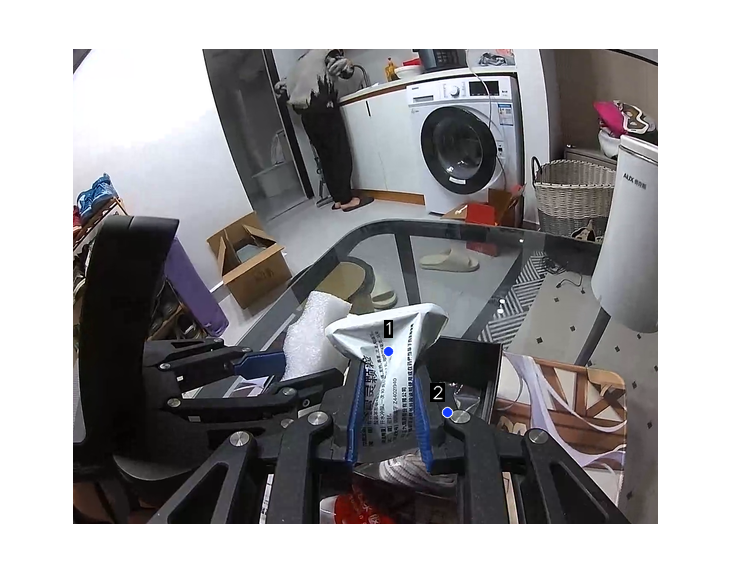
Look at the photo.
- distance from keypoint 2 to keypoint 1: 49 millimeters
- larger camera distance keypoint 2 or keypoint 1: keypoint 1
